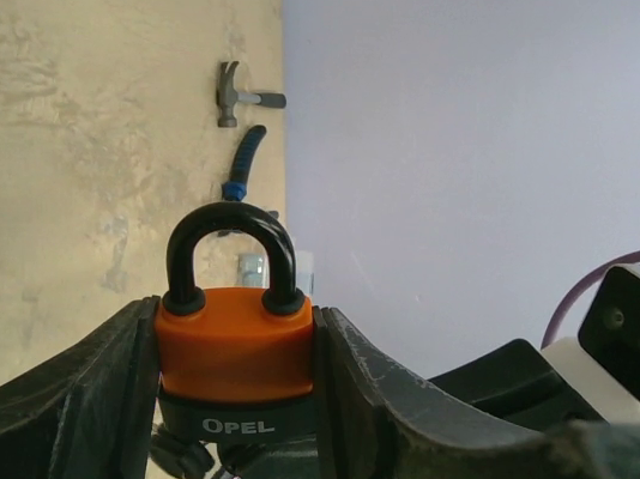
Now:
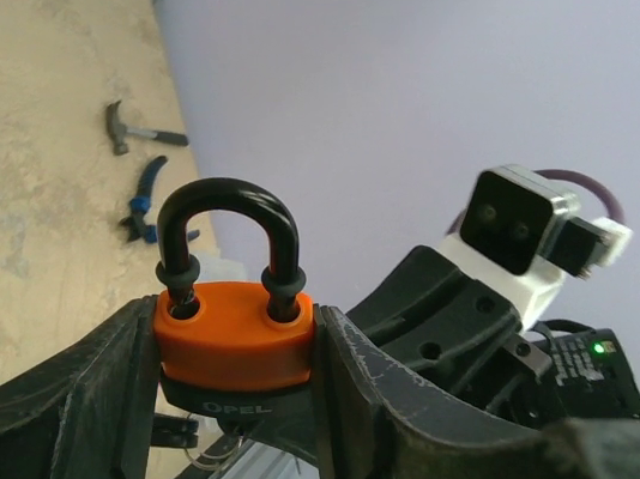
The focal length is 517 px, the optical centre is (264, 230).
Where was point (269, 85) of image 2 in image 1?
[389, 58]
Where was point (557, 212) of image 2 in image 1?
moved
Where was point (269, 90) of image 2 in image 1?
[387, 64]
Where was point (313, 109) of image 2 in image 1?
[432, 103]
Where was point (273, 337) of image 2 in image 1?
moved
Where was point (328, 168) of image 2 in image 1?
[429, 173]
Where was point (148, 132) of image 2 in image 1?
[251, 96]
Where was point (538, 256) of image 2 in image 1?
moved
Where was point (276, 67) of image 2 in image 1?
[403, 40]
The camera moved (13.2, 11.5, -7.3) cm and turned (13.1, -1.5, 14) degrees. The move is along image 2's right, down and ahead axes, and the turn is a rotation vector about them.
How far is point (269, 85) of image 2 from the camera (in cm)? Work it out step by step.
In image 1: (389, 58)
Lens distortion: small
Without the rotation = (389, 58) rotated by (-13.1, 1.5, -14) degrees = (367, 155)
Shift in x = 367 − 269 = 98 px
Pixels from centre = 367 − 264 = 103 px
Depth = (focal length × move right − pixels from centre × move ahead) / shift = (517 × 13.2 − 103 × (-7.3)) / 98 = (6824.4 − (-751.9)) / 98 = 7576.3 / 98 = 77.3 cm
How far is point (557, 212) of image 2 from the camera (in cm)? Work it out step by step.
In image 1: it moved, so can't triangulate
Depth by eye ≈ 22.7 cm
